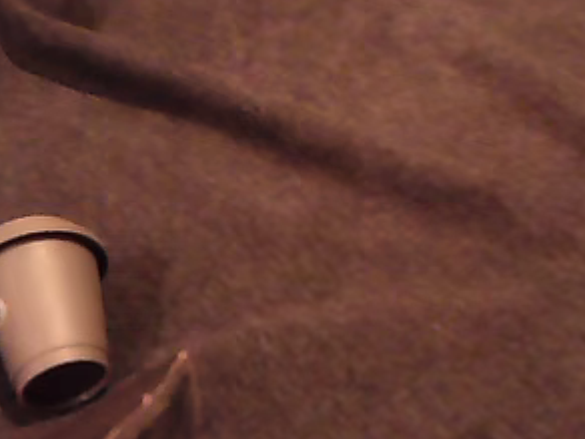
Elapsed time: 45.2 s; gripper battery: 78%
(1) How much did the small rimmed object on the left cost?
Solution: The photo doesn't show its price, so I can't tell.
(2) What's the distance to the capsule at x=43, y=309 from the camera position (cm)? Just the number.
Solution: 22.6
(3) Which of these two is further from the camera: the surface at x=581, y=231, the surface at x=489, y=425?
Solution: surface at x=581, y=231
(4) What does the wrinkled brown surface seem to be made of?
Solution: It seems to be made of soft fabric.
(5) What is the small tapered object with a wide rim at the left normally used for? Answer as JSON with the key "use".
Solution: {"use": "holding coffee"}
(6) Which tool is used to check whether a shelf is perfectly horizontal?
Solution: A spirit level
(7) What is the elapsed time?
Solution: 45.2 s
